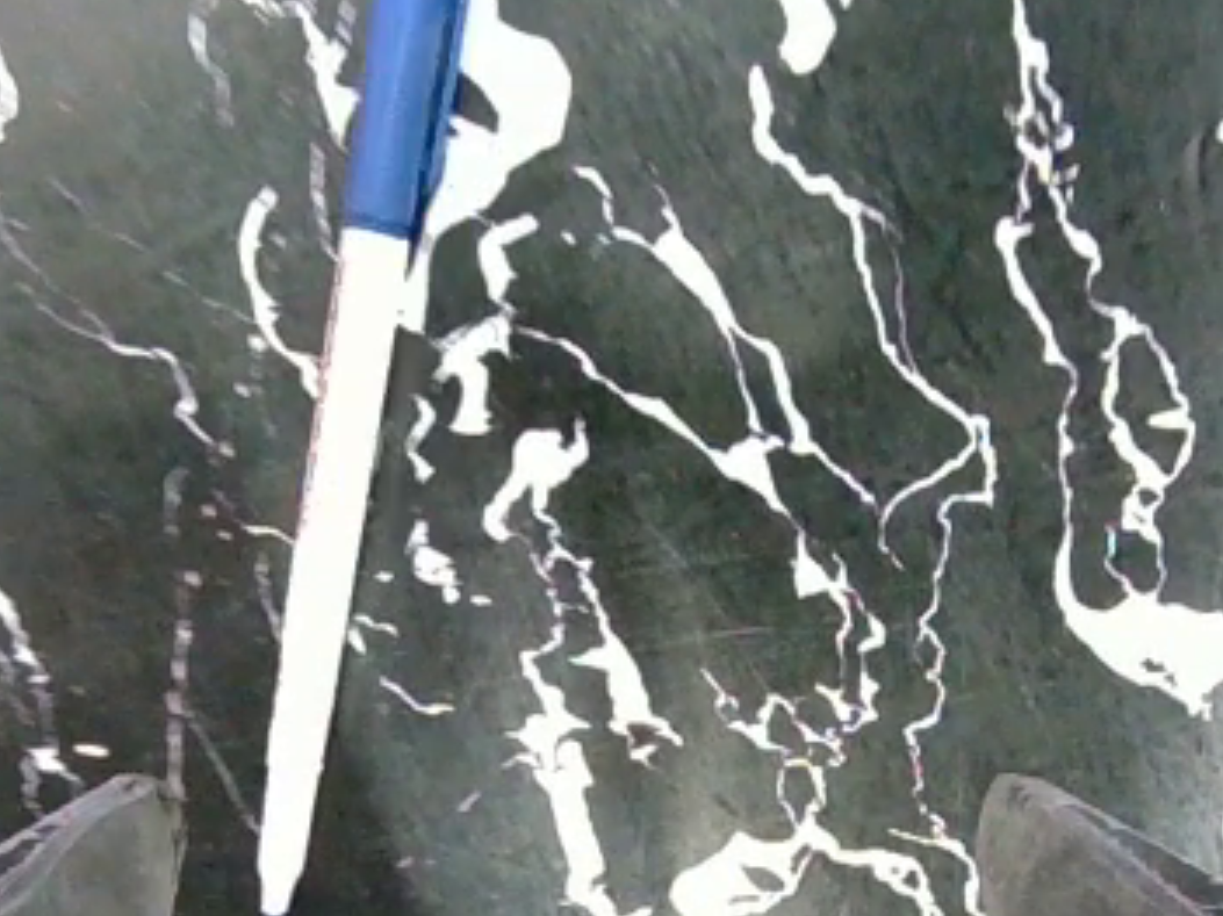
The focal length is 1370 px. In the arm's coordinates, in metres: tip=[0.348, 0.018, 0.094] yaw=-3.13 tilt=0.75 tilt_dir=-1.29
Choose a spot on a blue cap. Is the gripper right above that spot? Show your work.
Blue cap: pixel (402, 92)
Where the gripper would land: (710, 685)
Offset right in the image: about -0.047 m
Offset up in the image: about 0.096 m
Image right, in the arm's axes = (cos(yaw), sin(yaw)) = (cos(-3.13), sin(-3.13)) = (-1.000, -0.012)
Image up, in the arm's axes = (-sin(yaw), cos(yaw)) = (0.012, -1.000)
Move = offset right * image right + offset up * image up = -0.047 * (-1.000, -0.012) + 0.096 * (0.012, -1.000) = (0.048, -0.095) m
Goal = tip + move = (0.348, 0.018) + (0.048, -0.095) = (0.396, -0.077) m
Distance to move = sqrt(0.048^2 + (-0.095)^2) = 0.106 m
Lined up (within 0.02 m)? 0.106 >= 0.02, so no
